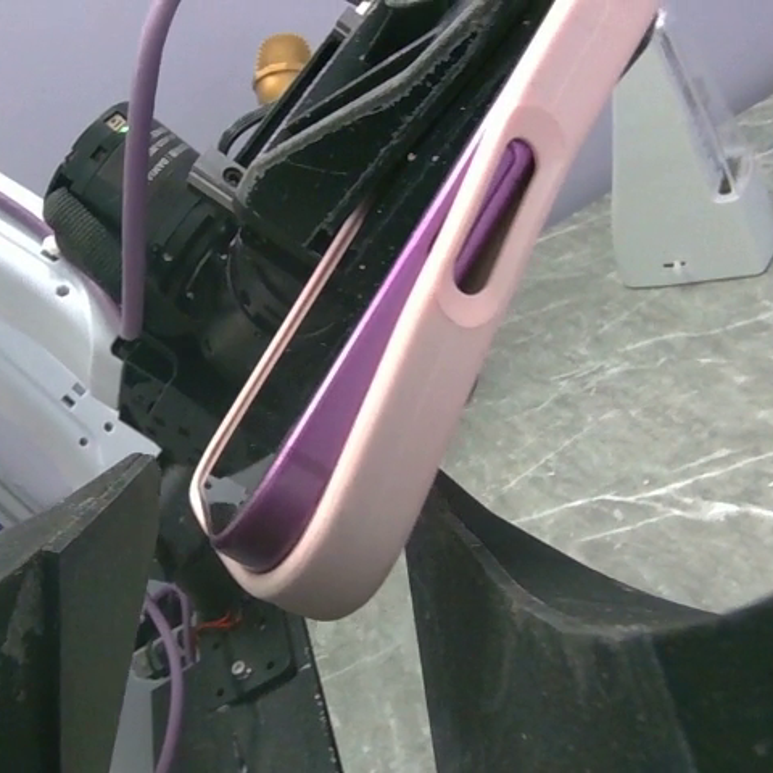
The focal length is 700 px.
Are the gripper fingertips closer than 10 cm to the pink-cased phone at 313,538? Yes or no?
Yes.

